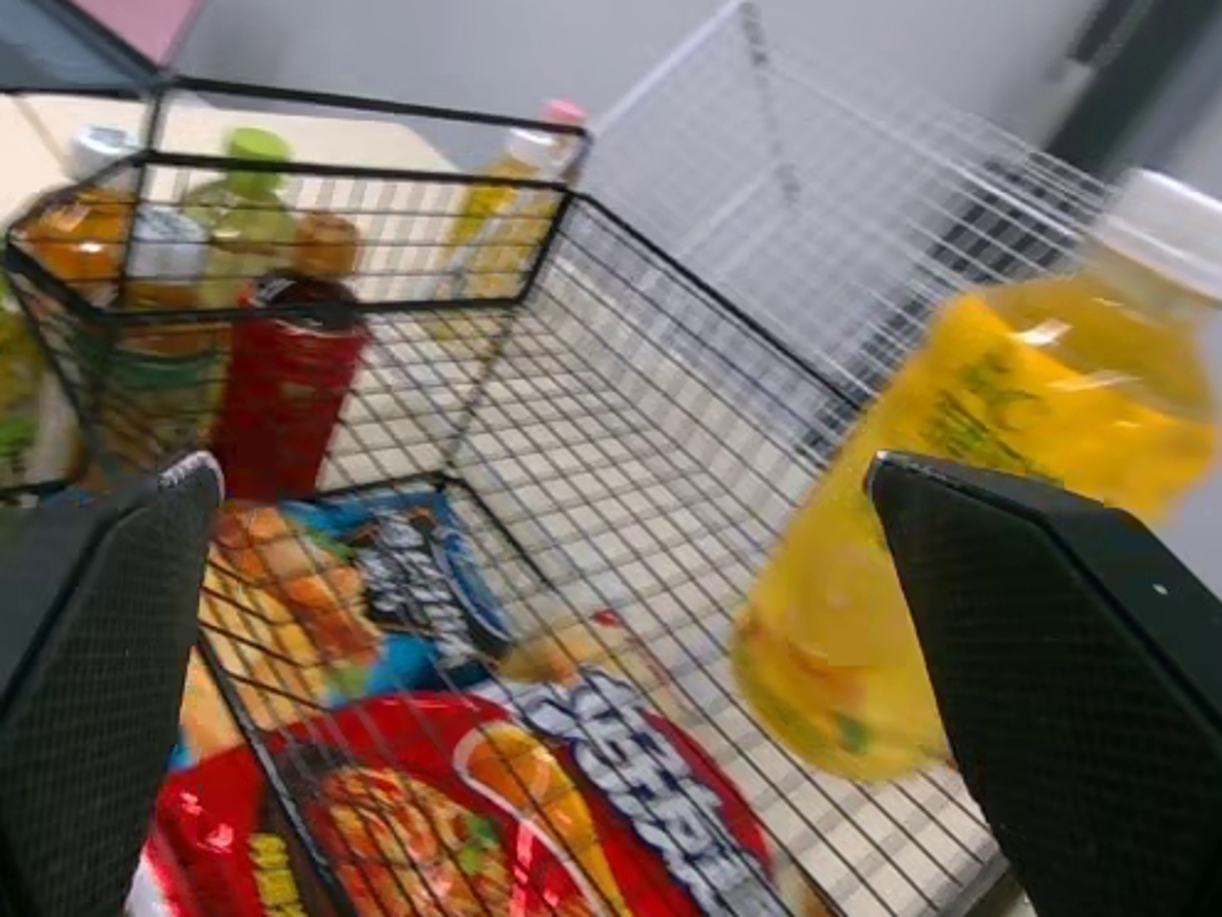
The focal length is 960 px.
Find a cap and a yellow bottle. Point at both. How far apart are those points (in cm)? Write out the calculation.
Cap: at (1188, 235), depth ~ 17.8 cm
Yellow bottle: at (1068, 378), depth ~ 18.3 cm
Difference in the image plane ~ 3.3 cm
Depth difference = 18.3 - 17.8 = 0.5 cm
Straight-line distance = sqrt(difference in the image plane**2 + depth difference**2) = sqrt(3.3**2 + 0.5**2) = 3.3 cm
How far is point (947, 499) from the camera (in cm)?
8.9
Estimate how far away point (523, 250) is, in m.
0.540
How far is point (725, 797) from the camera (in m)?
0.295
